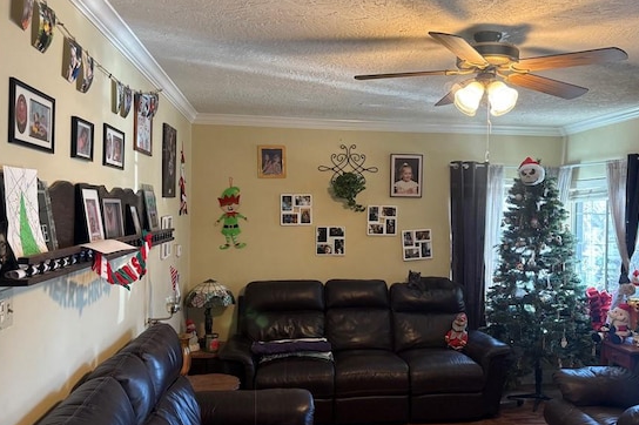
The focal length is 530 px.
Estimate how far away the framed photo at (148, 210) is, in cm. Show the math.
Edges: (146, 184), (152, 231)
Real span ≈ 30.2 cm
Span in the image = √((152 − 146)² + (231 − 184)²) = 47 px
Depth = focal length × real span ÷ span in the image = 530 × 30.2 ÷ 47 = 340.6 cm
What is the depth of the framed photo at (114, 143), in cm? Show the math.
Edges: (114, 127), (113, 168)
Real span ≈ 21.2 cm
Span in the image = √((114 − 113)² + (168 − 127)²) = 41 px
Depth = focal length × real span ÷ span in the image = 530 × 21.2 ÷ 41 = 274.0 cm
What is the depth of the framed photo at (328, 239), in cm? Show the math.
Edges: (315, 241), (345, 241)
Real span ≈ 30.4 cm
Span in the image = 345 − 315 = 30 px
Depth = focal length × real span ÷ span in the image = 530 × 30.4 ÷ 30 = 537.1 cm
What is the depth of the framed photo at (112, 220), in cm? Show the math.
Edges: (111, 198), (114, 238)
Real span ≈ 20.2 cm
Span in the image = √((114 − 111)² + (238 − 198)²) = 40 px
Depth = focal length × real span ÷ span in the image = 530 × 20.2 ÷ 40 = 267.6 cm
